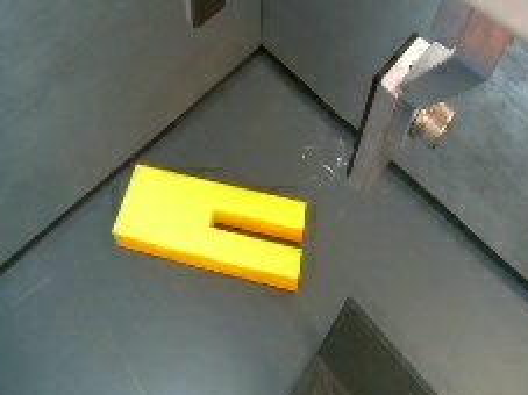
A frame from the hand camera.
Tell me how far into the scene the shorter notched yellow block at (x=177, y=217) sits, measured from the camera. around 296 mm
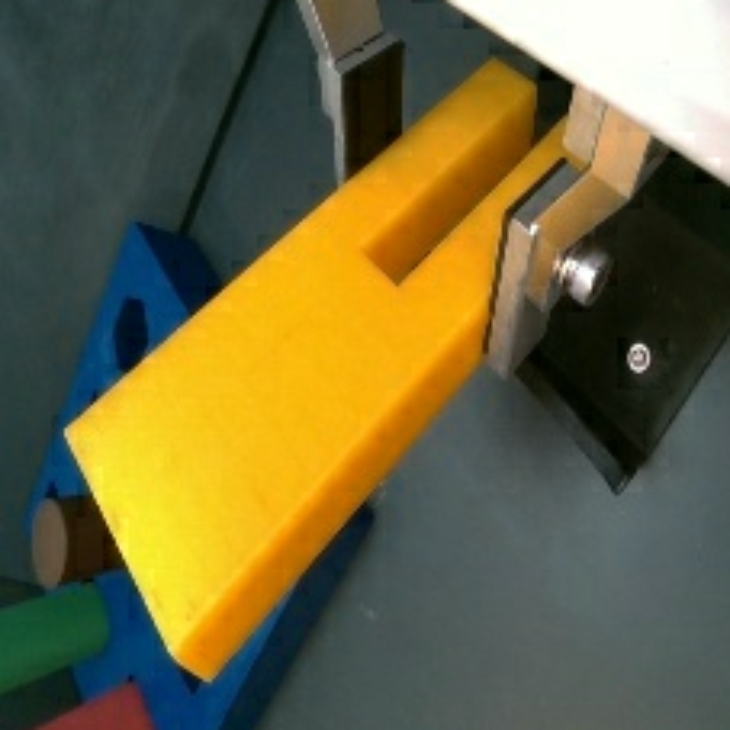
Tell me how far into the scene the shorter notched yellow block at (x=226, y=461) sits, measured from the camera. around 119 mm
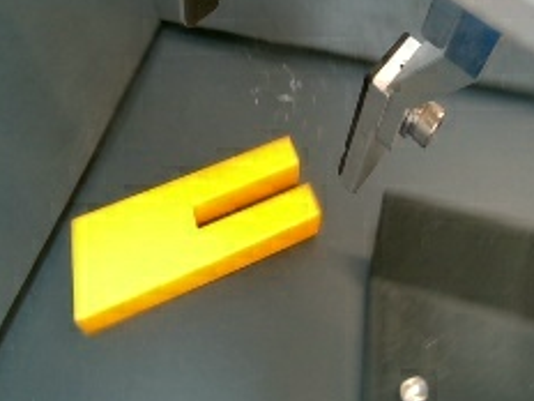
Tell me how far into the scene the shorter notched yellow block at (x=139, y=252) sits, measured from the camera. around 217 mm
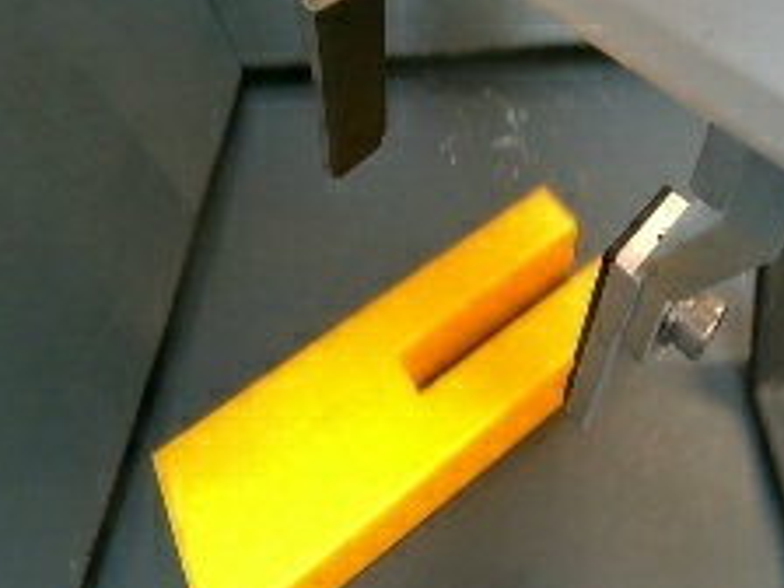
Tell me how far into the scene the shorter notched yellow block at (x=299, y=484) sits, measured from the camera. around 155 mm
